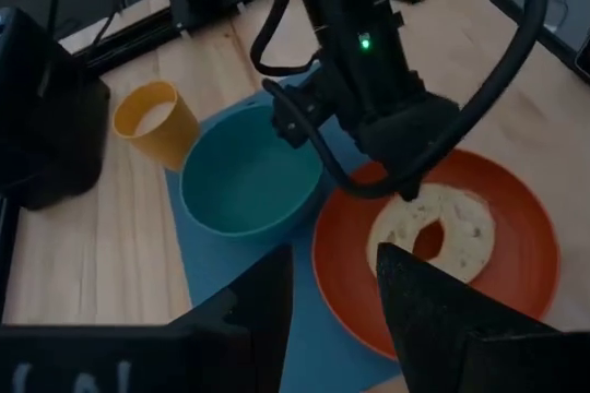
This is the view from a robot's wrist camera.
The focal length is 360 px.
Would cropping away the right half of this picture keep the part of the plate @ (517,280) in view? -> no
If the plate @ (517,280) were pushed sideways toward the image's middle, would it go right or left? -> left
